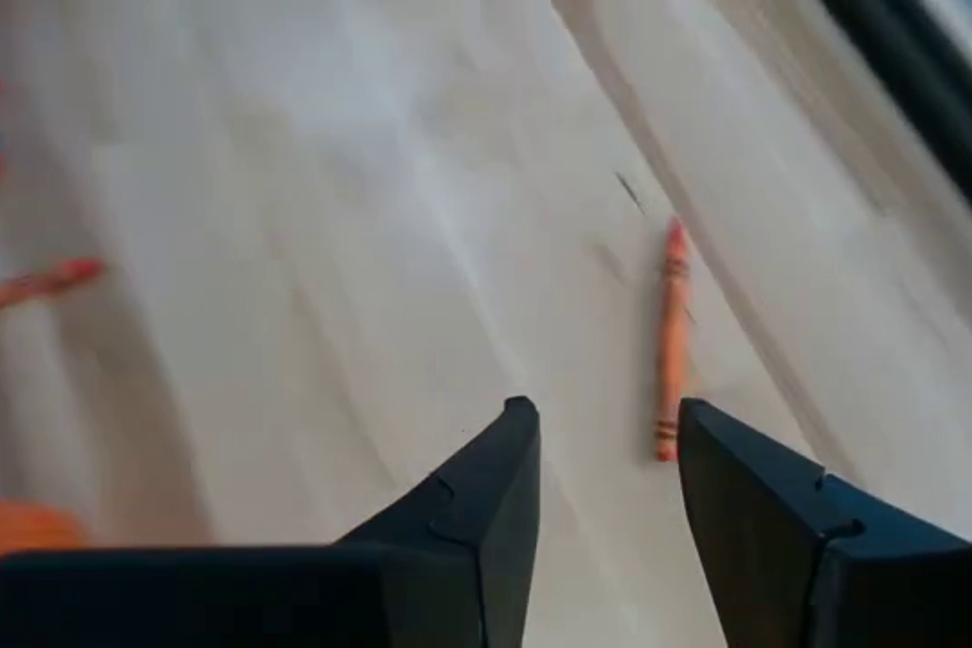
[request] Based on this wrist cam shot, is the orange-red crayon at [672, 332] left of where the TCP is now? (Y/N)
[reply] N
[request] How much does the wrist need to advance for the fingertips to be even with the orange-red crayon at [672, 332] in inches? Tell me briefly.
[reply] 4.3 inches from the fingertips.
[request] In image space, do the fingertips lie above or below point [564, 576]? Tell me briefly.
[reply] The fingertips appear above point [564, 576] in the photo.
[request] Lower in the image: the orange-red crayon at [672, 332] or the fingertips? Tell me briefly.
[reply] In the image, the fingertips appear lower than the orange-red crayon at [672, 332].
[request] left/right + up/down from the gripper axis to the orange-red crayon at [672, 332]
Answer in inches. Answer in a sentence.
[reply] Move 1.2 inches right and 1.0 inches down.
